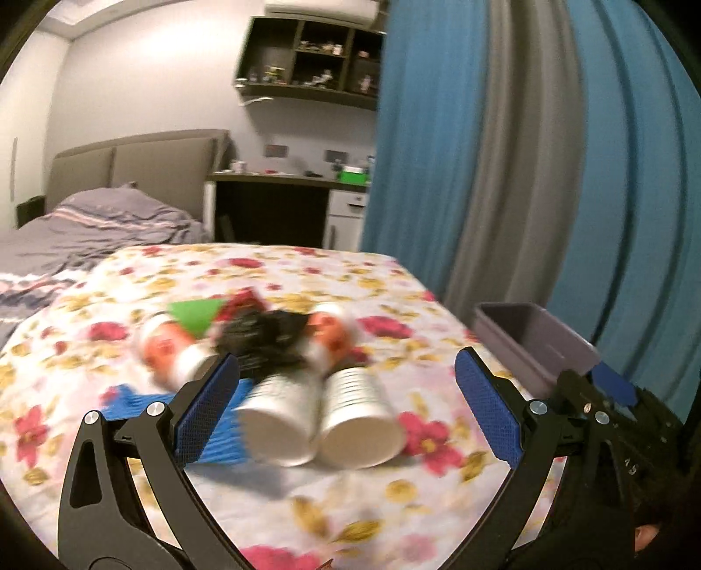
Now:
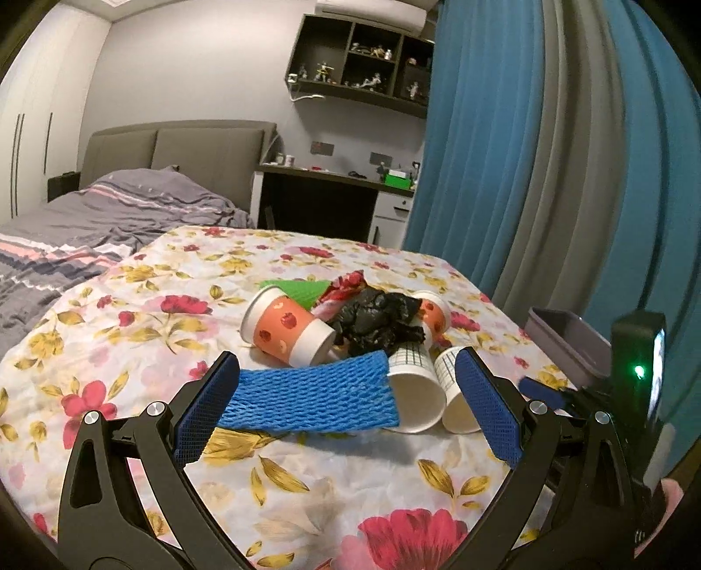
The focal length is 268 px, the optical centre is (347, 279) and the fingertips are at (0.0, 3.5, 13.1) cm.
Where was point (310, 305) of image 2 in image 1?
[205, 327]
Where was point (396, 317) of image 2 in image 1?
[268, 340]
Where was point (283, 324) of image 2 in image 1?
[159, 352]
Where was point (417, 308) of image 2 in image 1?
[303, 326]
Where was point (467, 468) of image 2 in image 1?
[351, 510]
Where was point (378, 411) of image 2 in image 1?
[223, 447]
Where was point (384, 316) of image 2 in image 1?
[249, 340]
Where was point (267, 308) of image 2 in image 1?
[148, 336]
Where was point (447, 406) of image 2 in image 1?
[325, 439]
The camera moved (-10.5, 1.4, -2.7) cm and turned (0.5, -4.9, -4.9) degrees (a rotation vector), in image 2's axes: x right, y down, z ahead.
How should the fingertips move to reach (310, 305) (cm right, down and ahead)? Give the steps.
In image 1: (205, 327)
Lens distortion: too large to triangulate
Estimated depth ≈ 35.4 cm
Right of the camera = (x - centre x) · depth / focal length = (310 - 347) · 35.4 / 268 = -4.9 cm
Down from the camera = (y - centre y) · depth / focal length = (305 - 279) · 35.4 / 268 = 3.4 cm
From the fingertips = (right, down, depth) - fingertips = (-4.9, 3.4, 35.4) - (0.0, 3.5, 13.1) = (-4.9, -0.1, 22.3) cm
Between the fingers? no
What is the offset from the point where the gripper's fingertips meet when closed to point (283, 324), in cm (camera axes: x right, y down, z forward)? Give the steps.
In image 1: (159, 352)
Lens distortion: too large to triangulate
Estimated depth ≈ 24.3 cm
Right of the camera ≈ -6.0 cm
Down from the camera ≈ 4.2 cm
From the fingertips = (right, down, depth) - fingertips = (-6.0, 4.2, 24.3) - (0.0, 3.5, 13.1) = (-6.0, 0.7, 11.2) cm
Between the fingers? no
